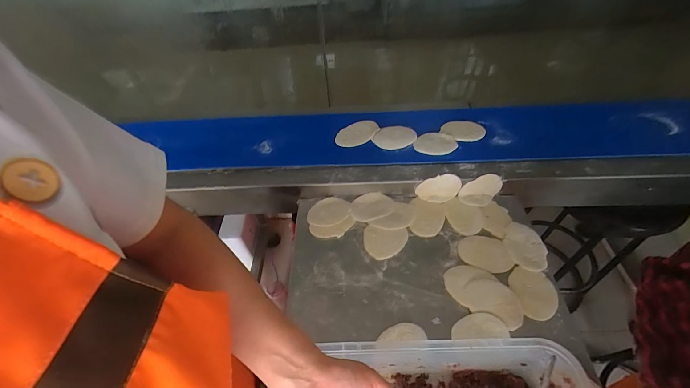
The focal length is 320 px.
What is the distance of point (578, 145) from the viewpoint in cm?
68.8

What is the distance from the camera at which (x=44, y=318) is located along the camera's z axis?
0.151m

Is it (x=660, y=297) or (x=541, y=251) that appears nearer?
(x=660, y=297)

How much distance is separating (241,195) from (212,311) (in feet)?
1.599

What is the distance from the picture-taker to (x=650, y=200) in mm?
688

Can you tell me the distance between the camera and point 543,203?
704 millimetres

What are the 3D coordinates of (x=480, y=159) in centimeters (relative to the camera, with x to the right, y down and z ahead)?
(29.6, -7.7, 69.4)

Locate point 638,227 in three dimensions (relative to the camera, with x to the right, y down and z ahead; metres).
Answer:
(0.723, 0.083, 0.779)

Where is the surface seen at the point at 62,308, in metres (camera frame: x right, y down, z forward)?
(-0.141, 0.057, 0.157)

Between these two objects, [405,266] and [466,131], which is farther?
[466,131]

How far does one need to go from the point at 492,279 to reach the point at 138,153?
0.566m

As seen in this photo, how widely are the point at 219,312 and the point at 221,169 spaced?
515 mm

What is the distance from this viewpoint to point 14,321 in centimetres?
14.3

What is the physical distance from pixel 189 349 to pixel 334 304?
37.4 cm

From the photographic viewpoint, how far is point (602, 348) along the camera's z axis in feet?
3.505

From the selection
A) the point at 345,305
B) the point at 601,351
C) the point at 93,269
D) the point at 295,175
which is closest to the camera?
the point at 93,269

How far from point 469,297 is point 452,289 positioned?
32mm

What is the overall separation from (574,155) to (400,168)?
368 mm

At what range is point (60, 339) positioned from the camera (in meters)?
0.153

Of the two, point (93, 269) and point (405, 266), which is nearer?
point (93, 269)

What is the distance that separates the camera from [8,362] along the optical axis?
138 mm

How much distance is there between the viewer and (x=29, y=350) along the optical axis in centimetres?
14.4

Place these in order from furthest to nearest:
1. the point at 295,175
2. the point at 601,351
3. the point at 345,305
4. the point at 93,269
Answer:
the point at 601,351
the point at 295,175
the point at 345,305
the point at 93,269
